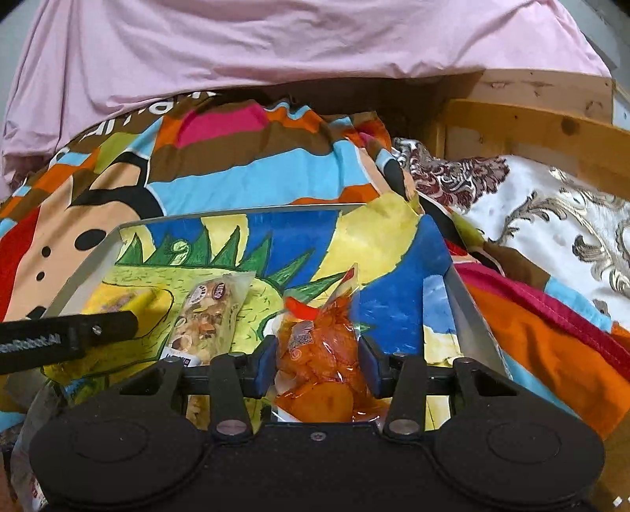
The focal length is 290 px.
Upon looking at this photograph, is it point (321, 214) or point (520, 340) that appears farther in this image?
point (321, 214)

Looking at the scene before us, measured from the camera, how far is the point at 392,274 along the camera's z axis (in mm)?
247

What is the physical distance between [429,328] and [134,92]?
0.630 m

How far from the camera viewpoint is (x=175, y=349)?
0.157 meters

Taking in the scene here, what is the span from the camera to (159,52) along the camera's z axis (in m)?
0.414

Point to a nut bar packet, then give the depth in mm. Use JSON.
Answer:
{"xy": [209, 315], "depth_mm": 180}

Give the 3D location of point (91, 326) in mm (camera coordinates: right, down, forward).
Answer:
(-100, 24, 98)

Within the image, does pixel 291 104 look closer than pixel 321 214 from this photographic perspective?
No

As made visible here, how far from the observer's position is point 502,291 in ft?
0.578

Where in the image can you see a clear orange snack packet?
(323,339)

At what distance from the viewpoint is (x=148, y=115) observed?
1.325 ft

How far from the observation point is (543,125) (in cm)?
26.6

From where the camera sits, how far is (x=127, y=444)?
0.042 m

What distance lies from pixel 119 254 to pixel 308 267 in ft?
0.778

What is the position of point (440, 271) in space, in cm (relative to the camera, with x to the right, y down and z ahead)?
(9.2, 0.0, 21.0)

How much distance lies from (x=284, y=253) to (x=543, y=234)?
24.3 cm

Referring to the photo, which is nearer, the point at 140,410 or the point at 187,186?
the point at 140,410

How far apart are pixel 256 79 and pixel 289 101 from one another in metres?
0.073

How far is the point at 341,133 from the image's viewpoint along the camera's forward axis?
41.8cm
